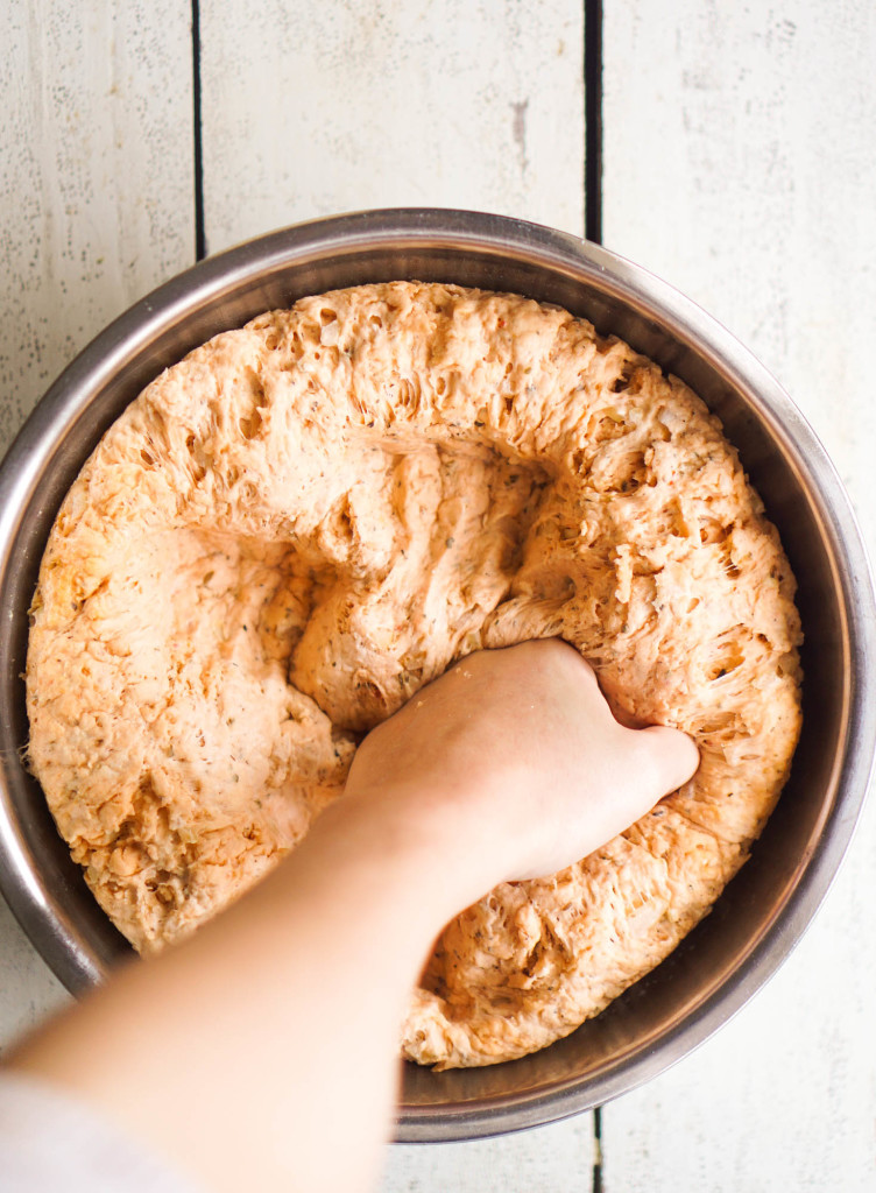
Query: How much distance separates the camera from the risen dough at pixel [391, 581]? Measure in cm. Roughly is fine.
Result: 36 centimetres
Query: How much distance separates the camera from the spot at [486, 648]? Measure in cm. Roughly is fine.
Result: 36 centimetres
Query: How much distance separates the camera from the spot at [467, 91]? Measure in cm. Roughly is fine.
Result: 41 centimetres
Query: How much distance separates the camera from the spot at [706, 500]? Measure in cm. Roughly is fine.
Result: 34 centimetres
Query: How much distance separates the camera from the spot at [371, 131]? Measure in cm. Roughly is fine.
Result: 41 centimetres
Query: Estimate, in the real 3D scene, the distance from the risen dough at pixel [391, 581] to the spot at [706, 500]. Measure in cm. Roughly is fine.
Result: 9 centimetres
